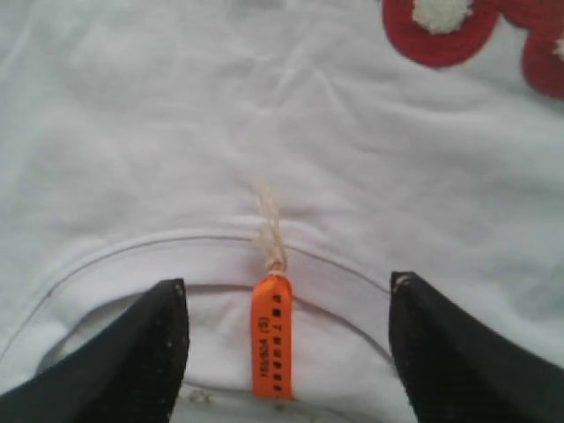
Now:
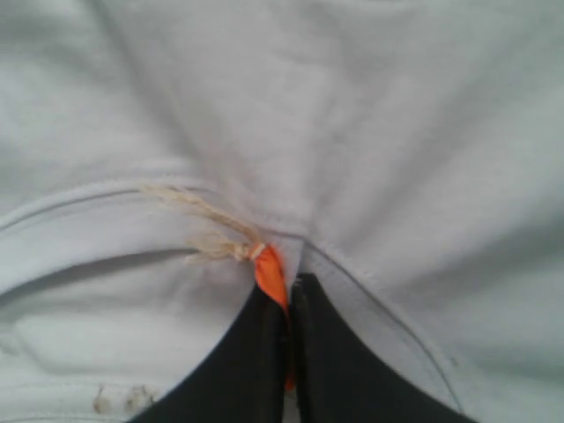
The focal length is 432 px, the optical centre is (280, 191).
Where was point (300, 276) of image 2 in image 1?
on the gripper
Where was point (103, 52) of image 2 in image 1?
[190, 123]
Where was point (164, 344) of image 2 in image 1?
[209, 341]
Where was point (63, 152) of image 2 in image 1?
[153, 191]
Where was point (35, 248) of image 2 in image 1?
[124, 259]
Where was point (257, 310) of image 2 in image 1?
on the gripper
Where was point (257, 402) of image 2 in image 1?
on the gripper
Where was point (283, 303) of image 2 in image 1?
on the gripper
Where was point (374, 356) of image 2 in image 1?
on the gripper
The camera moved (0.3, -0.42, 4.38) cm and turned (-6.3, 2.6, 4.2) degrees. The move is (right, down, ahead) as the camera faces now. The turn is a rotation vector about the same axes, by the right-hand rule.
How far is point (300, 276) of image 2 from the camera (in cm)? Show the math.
Match in image 1: it moves with the camera, so can't triangulate
Depth ~ 11.5 cm
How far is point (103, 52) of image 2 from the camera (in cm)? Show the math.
Match in image 1: (190, 123)
Lens distortion: small
Without the rotation = (190, 123) rotated by (6.3, -2.6, -4.2) degrees = (160, 80)
Shift in x = 160 - 103 = 57 px
Pixels from centre = 160 - 280 = -120 px
Depth = (focal length * move right - pixels from centre * move ahead) / shift = (432 * 0.3 - (-120) * 4.38) / 57 = (129.6 - (-525.6)) / 57 = 655.2 / 57 = 11.5 cm
